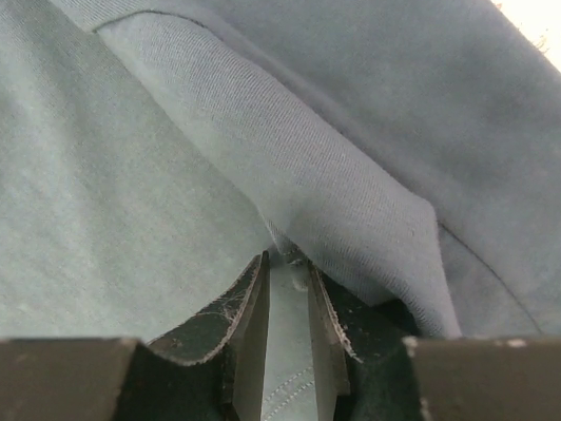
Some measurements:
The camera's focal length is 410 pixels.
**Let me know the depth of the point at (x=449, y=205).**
0.146m

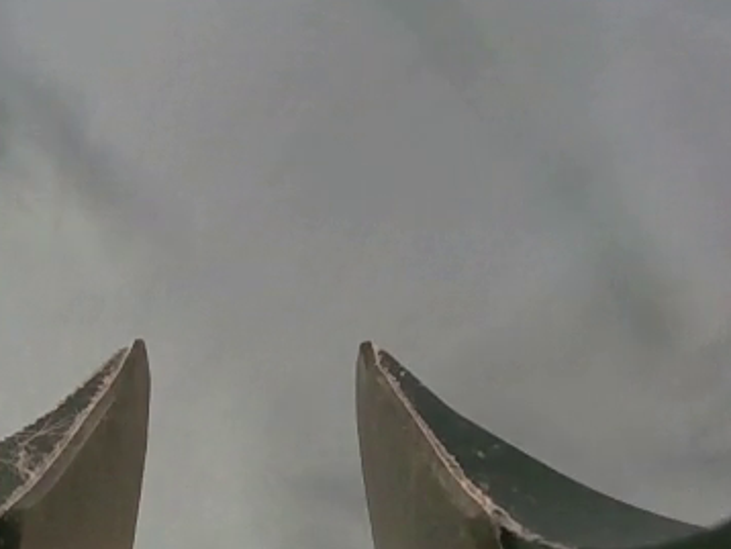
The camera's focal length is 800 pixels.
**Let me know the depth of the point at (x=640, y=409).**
0.294m

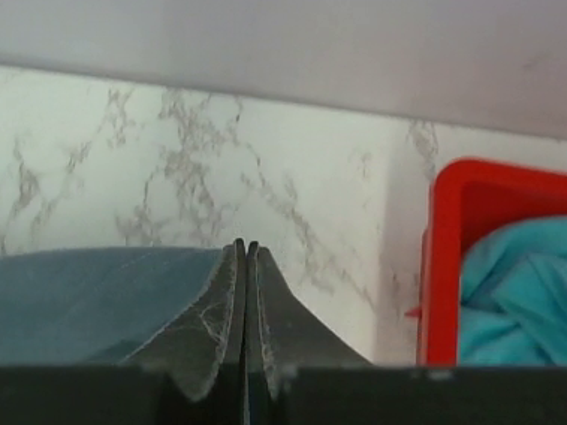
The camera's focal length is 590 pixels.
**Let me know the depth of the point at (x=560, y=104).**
0.371m

